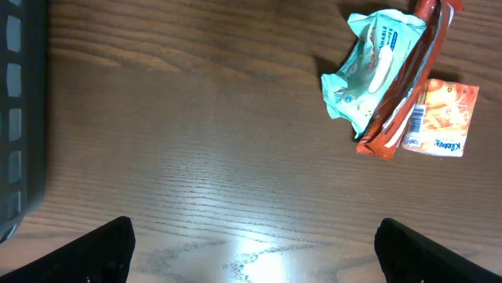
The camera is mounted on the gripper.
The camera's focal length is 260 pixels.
Operator: Estimate how much forward motion is left before the fingertips come level with the packet at [440, 119]. No need to be exact. Reply in plain English.
Robot: Projected onto the approach axis, the distance from the fingertips to the packet at [440, 119] comes to 17 centimetres.
Operator: From the wrist camera, does the packet at [440, 119] show up left or right of the gripper? Reply in plain English.
Robot: To reach the packet at [440, 119], the hand has to go right.
